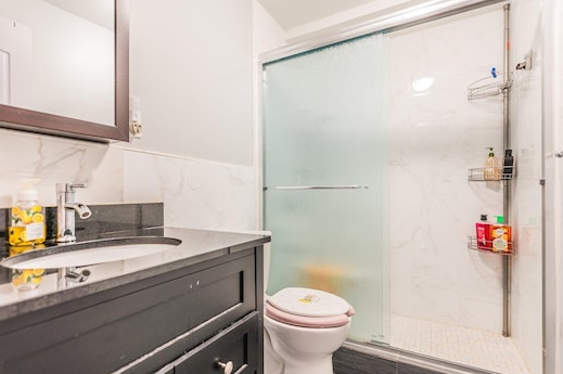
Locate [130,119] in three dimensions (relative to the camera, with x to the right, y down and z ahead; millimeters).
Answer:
(-549, -242, 1075)

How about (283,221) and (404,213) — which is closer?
(283,221)

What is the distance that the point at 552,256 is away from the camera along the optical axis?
4.10 ft

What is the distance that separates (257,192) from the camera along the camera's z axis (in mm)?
1906

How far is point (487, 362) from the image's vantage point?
1.52 meters

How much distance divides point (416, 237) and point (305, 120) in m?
1.17

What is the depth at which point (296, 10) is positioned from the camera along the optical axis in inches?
84.4

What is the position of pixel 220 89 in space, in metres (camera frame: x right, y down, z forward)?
(-0.33, -0.53, 1.63)

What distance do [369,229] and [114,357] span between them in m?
1.37

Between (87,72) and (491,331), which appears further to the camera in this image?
(491,331)

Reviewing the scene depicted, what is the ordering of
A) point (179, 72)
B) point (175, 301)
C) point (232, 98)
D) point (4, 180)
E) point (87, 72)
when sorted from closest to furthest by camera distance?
point (175, 301)
point (4, 180)
point (87, 72)
point (179, 72)
point (232, 98)

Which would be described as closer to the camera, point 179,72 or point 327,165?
point 179,72

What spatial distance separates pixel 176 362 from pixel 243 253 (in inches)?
11.6

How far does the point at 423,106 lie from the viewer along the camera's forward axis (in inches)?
85.3

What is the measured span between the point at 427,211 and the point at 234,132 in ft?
4.73

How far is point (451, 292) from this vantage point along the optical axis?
2.05m

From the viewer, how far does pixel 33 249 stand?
674mm

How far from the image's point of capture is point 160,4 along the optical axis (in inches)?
50.4

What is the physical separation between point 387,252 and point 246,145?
1002 mm

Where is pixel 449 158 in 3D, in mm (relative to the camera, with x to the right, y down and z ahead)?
(1127, -186, 2078)

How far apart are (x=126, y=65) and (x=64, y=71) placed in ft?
0.65

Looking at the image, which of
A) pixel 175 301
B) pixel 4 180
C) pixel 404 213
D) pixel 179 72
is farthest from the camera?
pixel 404 213

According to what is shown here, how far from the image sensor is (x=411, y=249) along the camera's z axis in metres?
2.17
